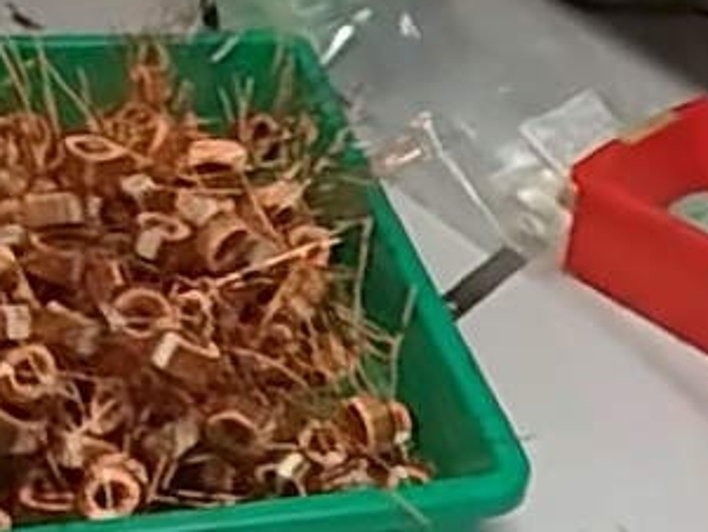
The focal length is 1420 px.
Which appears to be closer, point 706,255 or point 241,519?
point 241,519

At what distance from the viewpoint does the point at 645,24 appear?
1.01 meters

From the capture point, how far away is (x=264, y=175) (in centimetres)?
61.4

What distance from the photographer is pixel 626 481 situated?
66.5cm

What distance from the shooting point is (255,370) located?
1.828 ft

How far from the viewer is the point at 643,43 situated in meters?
1.02

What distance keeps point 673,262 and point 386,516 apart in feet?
0.86

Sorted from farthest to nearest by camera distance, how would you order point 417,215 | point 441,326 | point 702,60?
point 702,60 > point 417,215 > point 441,326

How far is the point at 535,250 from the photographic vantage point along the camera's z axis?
0.73 meters

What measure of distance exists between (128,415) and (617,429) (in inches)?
10.31

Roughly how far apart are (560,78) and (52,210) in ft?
1.39

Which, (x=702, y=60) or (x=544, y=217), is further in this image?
(x=702, y=60)

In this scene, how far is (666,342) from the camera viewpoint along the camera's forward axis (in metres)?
0.69

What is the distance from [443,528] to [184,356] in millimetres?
111

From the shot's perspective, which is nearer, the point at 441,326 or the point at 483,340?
the point at 441,326

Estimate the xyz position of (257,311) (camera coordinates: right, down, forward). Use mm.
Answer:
(-38, 18, 564)

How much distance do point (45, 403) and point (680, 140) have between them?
377 millimetres

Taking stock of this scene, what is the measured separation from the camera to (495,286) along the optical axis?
0.72m

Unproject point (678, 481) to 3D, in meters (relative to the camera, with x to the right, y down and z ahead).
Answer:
(0.152, 0.101, 0.661)

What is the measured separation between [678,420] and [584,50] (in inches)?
14.93

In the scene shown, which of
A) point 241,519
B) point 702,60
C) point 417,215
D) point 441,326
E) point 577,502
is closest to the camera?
point 241,519

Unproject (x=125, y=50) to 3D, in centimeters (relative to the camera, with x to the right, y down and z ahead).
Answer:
(-11.4, -10.7, 71.0)

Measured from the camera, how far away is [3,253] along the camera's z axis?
1.804ft
